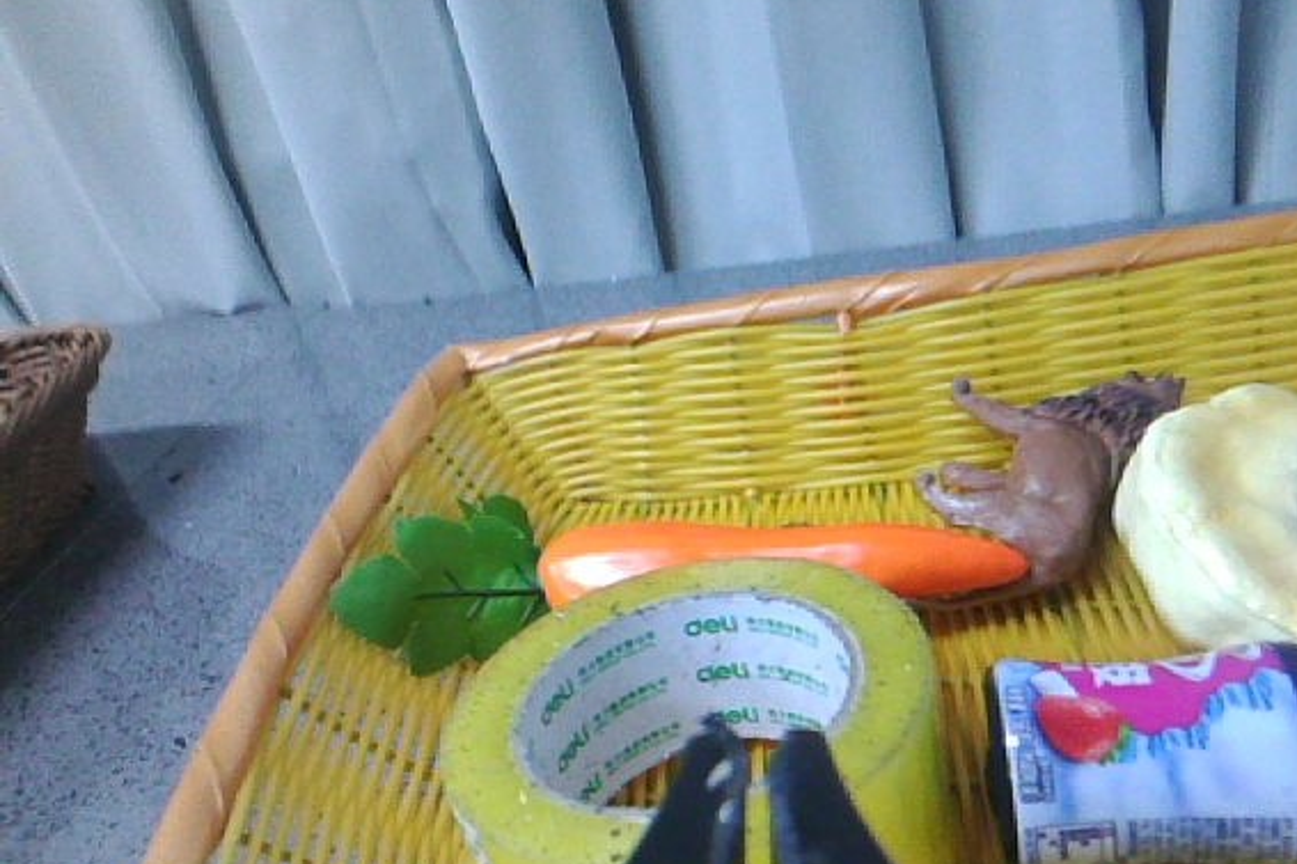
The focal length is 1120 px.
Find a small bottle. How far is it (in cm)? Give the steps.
Position in the image: (1250, 752)
Edges: (1187, 655), (1203, 863)
Size in the image = sqrt((1203 - 1187)^2 + (863 - 655)^2) = 209 px
Physical size: about 4.3 cm
Distance from the camera = focal length * physical size / size in the image = 1120 * 4.3 / 209 = 23.0 cm
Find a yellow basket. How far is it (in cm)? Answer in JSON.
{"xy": [312, 860], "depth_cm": 26.0}
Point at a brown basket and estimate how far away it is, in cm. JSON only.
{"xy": [49, 363], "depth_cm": 49.9}
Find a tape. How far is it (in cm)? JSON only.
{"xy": [775, 645], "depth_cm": 28.8}
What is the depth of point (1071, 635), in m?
0.326
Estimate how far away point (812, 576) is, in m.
0.286
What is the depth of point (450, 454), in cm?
38.4
